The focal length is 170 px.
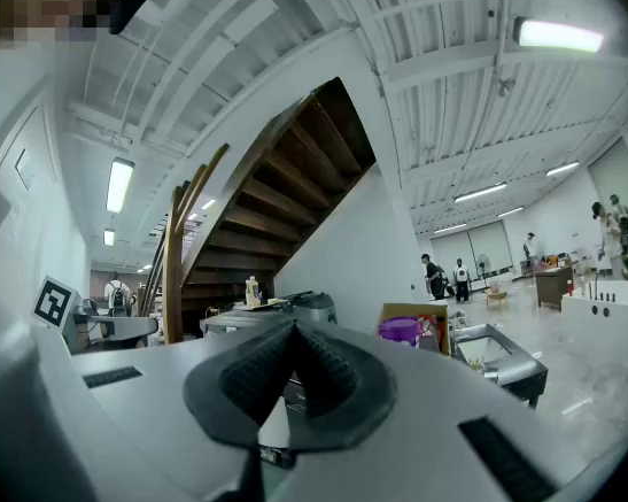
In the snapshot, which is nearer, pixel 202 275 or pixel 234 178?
pixel 234 178

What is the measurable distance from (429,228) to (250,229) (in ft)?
17.170

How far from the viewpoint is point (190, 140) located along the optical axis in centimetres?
127.2

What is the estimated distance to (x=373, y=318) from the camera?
1.882 metres

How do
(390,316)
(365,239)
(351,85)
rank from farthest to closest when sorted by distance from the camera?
(365,239) → (390,316) → (351,85)

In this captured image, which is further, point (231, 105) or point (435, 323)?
point (435, 323)

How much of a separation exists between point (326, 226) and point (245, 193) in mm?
1208

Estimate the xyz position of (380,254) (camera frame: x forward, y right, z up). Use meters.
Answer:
(1.907, 0.750, -0.044)

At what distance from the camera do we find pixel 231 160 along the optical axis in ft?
4.497

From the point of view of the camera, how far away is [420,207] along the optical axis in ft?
12.860

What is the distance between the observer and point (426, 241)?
5223 millimetres

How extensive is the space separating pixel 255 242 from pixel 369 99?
168.8 cm

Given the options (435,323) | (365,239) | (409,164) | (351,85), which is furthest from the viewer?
(409,164)

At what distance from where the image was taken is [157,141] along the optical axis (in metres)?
0.891

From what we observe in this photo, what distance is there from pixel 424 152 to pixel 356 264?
181.9cm

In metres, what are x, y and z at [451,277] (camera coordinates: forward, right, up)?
(5.004, 4.565, -0.935)

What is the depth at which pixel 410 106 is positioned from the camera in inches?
49.57

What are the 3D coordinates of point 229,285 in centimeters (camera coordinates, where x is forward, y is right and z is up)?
(213.9, -112.3, -47.5)

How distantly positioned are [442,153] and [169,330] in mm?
3959

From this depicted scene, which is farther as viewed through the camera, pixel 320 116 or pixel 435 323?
pixel 435 323

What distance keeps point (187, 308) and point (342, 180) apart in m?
2.399

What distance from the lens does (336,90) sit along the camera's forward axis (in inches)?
39.72

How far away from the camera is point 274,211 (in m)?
1.630
